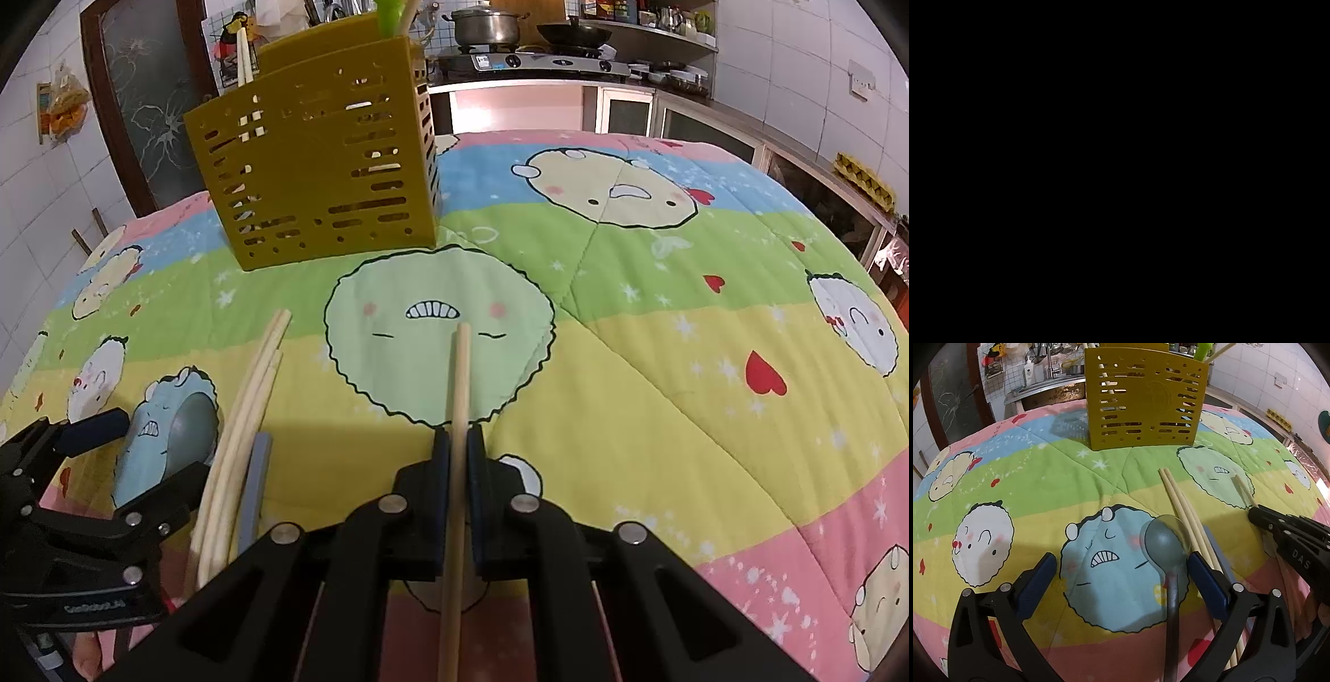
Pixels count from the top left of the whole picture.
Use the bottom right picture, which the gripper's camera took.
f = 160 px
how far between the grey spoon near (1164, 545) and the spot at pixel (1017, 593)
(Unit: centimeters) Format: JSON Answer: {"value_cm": 10.3}
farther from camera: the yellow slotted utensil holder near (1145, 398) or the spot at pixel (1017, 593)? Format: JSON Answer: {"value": "yellow slotted utensil holder near (1145, 398)"}
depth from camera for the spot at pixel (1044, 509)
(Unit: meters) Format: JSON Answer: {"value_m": 0.135}
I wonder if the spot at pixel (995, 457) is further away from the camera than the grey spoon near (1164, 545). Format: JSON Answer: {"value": true}
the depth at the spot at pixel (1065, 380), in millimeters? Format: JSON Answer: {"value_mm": 667}
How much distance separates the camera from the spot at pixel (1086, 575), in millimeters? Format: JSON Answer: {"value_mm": 103}
